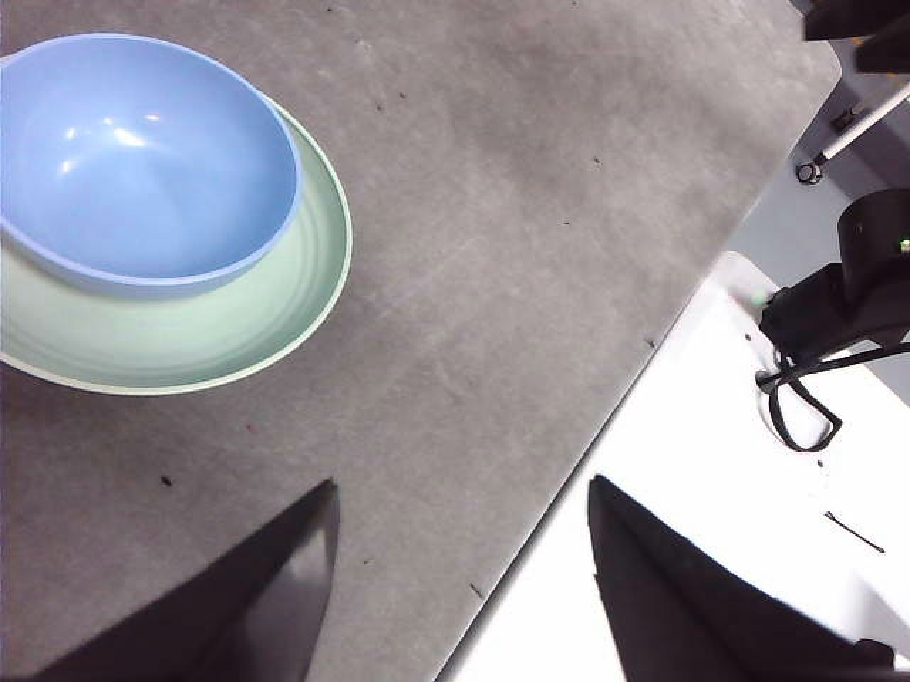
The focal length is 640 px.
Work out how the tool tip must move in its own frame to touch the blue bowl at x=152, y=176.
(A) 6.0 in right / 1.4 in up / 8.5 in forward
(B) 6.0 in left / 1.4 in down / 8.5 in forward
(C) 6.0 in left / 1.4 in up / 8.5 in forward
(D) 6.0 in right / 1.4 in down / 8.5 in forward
C
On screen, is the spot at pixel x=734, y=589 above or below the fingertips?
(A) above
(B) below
B
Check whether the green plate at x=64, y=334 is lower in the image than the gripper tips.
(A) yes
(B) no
B
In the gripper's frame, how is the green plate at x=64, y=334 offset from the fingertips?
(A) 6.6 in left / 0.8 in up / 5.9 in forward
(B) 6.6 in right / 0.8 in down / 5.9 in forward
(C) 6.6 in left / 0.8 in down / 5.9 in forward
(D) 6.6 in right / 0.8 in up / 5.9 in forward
C
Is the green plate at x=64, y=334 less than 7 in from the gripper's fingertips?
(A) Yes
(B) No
B
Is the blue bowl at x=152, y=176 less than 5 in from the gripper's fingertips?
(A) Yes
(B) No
B
